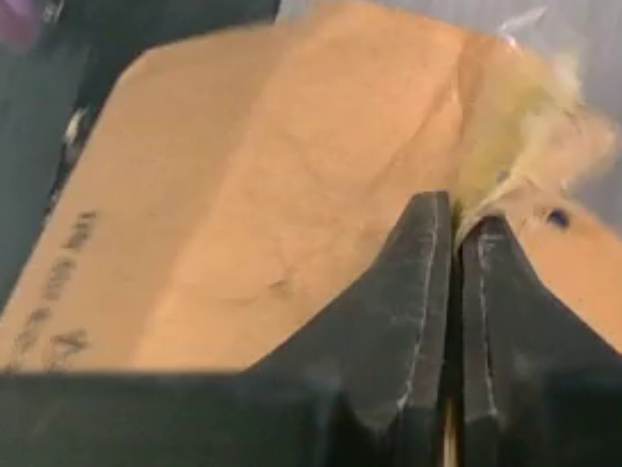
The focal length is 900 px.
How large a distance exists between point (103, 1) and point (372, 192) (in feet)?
0.666

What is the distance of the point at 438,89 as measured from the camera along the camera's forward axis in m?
0.151

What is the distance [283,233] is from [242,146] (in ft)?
0.057

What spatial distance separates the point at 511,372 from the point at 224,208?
0.090 meters

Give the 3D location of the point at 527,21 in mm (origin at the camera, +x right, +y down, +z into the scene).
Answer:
(92, -90, 367)

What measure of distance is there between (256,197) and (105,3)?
0.192 m

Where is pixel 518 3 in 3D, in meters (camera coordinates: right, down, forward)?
(0.087, -0.098, 0.365)

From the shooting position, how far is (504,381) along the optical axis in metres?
0.074

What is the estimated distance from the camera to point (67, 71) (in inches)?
12.73

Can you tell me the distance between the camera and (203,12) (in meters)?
0.334

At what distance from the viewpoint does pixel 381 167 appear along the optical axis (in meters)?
0.153

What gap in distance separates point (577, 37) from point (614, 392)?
0.369 m

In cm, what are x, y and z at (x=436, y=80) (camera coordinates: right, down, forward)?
(2.2, -2.6, 15.2)

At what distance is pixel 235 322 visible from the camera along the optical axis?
0.507ft

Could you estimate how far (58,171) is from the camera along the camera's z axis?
1.080 ft

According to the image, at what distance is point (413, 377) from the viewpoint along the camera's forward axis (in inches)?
3.00

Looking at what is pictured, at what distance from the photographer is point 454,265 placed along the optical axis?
112mm

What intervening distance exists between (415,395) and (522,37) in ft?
1.059
